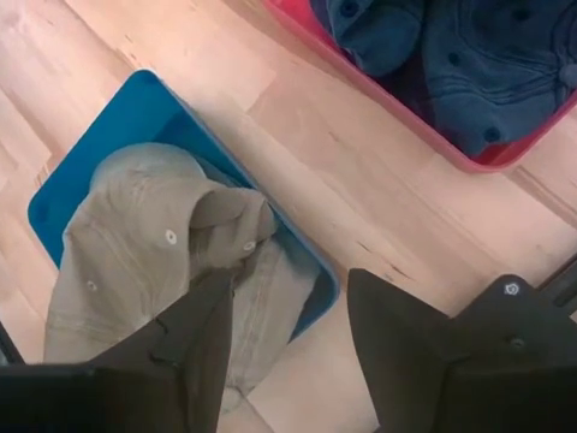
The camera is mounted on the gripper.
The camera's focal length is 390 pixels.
Next: the spot at pixel <474, 242> or the spot at pixel <118, 22>, which is closer to the camera?
=> spot at pixel <474, 242>
For my depth test, please say which of the spot at pixel <278, 101> and the spot at pixel <551, 111> is the farther object.
=> spot at pixel <278, 101>
quick q: the spot at pixel <381, 152> under 0.54 metres from the cam? Yes or no?
=> yes
The spot at pixel <381, 152> from the spot at pixel <17, 356>, distance, in m? A rough figure will do. Just the number.
=> 0.46
Is the spot at pixel <428, 65> more in the foreground than the spot at pixel <17, 356>? Yes or no?
=> yes
From the spot at pixel <428, 65>, how far is the spot at pixel <551, 111>, in m? A rough figure will do. Just the number.
=> 0.08
